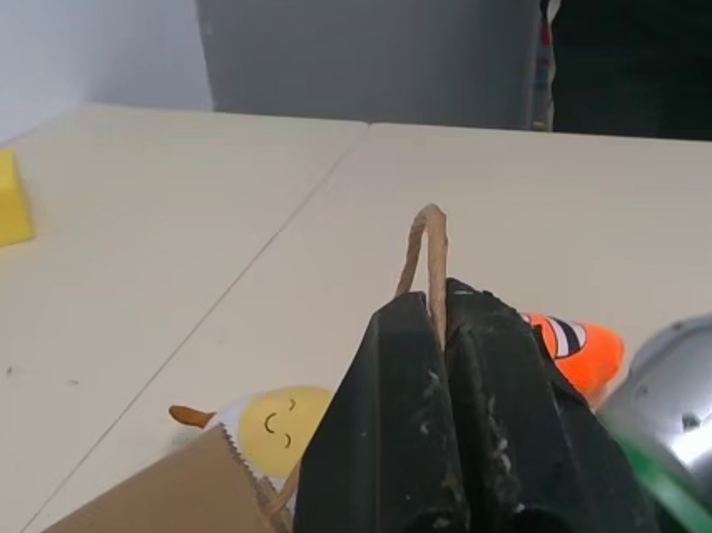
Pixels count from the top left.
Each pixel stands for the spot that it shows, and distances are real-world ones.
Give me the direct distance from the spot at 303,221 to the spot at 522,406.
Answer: 51.5 cm.
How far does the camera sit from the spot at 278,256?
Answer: 52.6 cm.
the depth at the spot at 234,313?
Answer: 47.0 cm.
